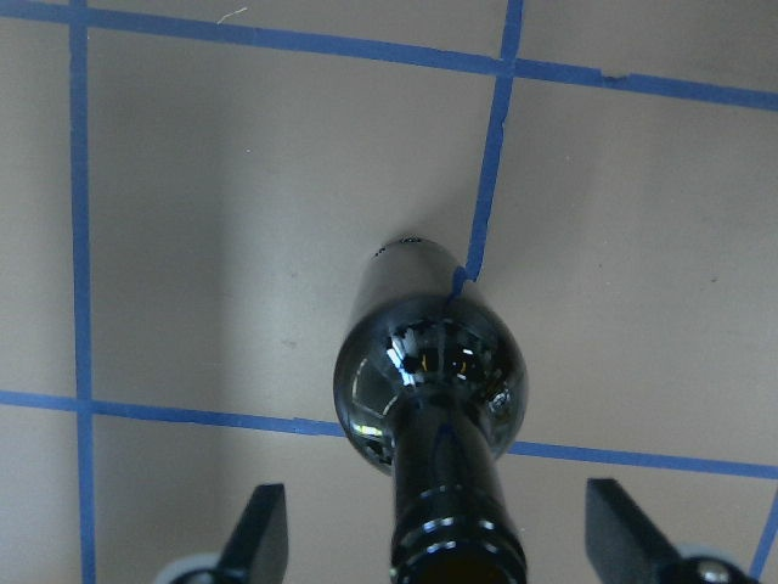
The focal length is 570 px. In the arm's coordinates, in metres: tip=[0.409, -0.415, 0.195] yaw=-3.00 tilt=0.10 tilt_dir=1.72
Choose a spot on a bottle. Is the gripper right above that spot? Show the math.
Bottle: at (432, 366)
Going straight down, the gripper lands at: (410, 315)
Error right in the image ≈ 0.002 m
Error up in the image ≈ 0.028 m (measured in the arm's xy plane; from this camera angle, the point appears below the landing spot)
Image right, in the arm's axes = (cos(yaw), sin(yaw)) = (cos(-3.00), sin(-3.00)) = (-0.990, -0.141)
Image up, in the arm's axes = (-sin(yaw), cos(yaw)) = (0.141, -0.990)
Move = error right × image right + error up × image up = 0.002 × (-0.990, -0.141) + 0.028 × (0.141, -0.990) = (0.002, -0.028) m
Goal = tip + move = (0.409, -0.415) + (0.002, -0.028) = (0.411, -0.443) m
Length of the move = √(0.002² + (-0.028)²) = 0.028 m
Lined up (within 0.02 m)? 0.028 ≥ 0.02, so no
